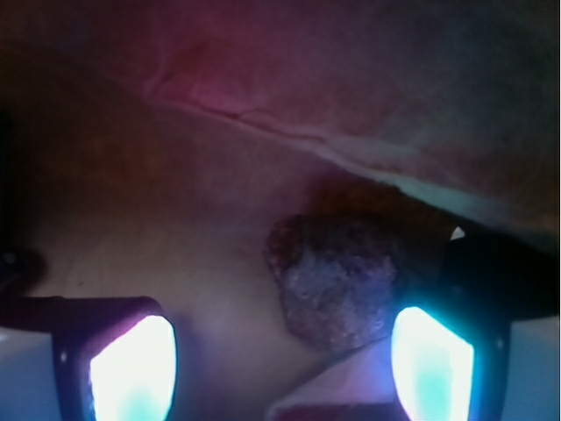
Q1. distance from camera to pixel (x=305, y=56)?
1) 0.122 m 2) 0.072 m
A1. 2)

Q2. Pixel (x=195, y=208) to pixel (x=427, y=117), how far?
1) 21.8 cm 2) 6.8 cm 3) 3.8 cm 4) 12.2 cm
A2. 2)

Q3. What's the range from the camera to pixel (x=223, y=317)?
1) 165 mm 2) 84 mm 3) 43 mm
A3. 2)

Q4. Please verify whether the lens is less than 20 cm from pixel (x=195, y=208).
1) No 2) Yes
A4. 2)

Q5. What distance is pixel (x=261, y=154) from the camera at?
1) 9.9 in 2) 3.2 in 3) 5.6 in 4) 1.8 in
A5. 2)

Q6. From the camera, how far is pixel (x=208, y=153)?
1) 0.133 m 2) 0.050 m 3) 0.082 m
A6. 3)

